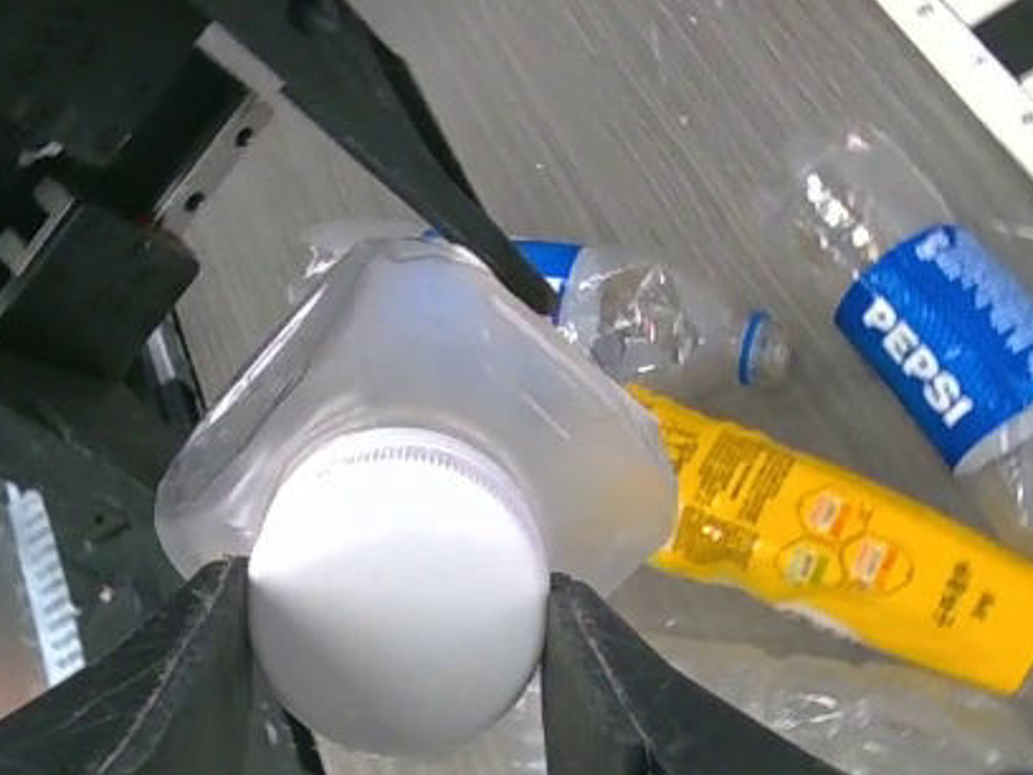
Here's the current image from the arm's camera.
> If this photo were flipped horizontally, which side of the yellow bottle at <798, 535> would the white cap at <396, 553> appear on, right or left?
right
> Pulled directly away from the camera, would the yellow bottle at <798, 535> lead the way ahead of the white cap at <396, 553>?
yes
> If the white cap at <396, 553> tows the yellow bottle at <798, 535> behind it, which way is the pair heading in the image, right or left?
left
